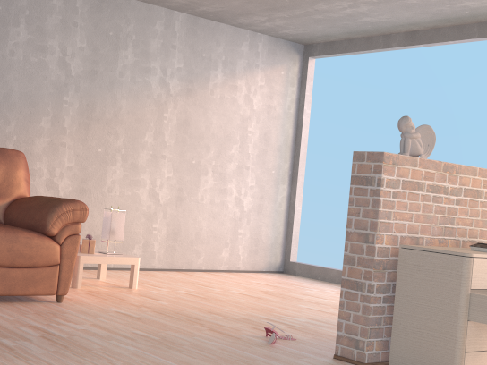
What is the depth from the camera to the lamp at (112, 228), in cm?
616.4
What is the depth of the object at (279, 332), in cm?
446.6
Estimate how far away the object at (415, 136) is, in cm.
417.1
